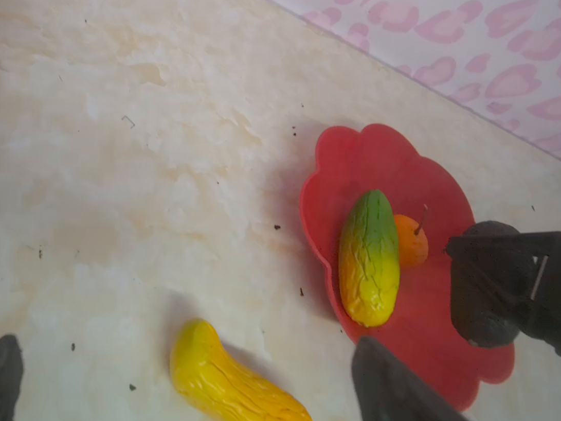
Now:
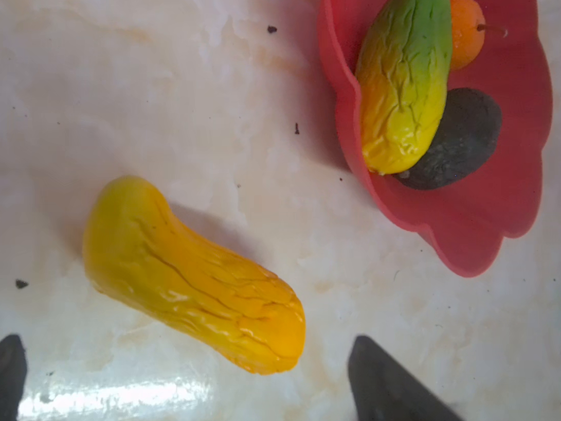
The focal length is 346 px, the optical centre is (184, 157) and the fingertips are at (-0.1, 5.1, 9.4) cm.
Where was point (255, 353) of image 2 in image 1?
out of view
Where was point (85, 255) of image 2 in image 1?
[169, 369]
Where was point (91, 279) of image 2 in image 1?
[173, 384]
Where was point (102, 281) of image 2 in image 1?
[180, 385]
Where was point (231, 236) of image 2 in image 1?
[260, 368]
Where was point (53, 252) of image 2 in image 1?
[151, 368]
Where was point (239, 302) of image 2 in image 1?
[264, 404]
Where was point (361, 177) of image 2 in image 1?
[340, 324]
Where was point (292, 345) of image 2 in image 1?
out of view
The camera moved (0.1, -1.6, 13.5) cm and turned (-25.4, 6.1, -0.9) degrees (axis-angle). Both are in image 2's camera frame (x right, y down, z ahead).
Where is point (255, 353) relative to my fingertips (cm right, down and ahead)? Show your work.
Match in image 1: out of view, so can't triangulate
Depth by eye ≈ 14.4 cm
Right of the camera ≈ 3.0 cm
Down from the camera ≈ 7.6 cm
From the fingertips = (right, down, depth) - fingertips = (3.0, 7.6, 14.4) - (-0.1, 5.1, 9.4) = (3.1, 2.5, 5.0) cm
Between the fingers? no
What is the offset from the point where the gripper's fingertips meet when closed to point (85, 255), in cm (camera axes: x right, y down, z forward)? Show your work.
Match in image 1: (169, 369)
Lens distortion: small, but non-square pixels can throw off triangulation
Depth by eye ≈ 13.2 cm
Right of the camera ≈ -3.8 cm
Down from the camera ≈ 3.5 cm
From the fingertips = (right, down, depth) - fingertips = (-3.8, 3.5, 13.2) - (-0.1, 5.1, 9.4) = (-3.7, -1.6, 3.8) cm
Between the fingers? no
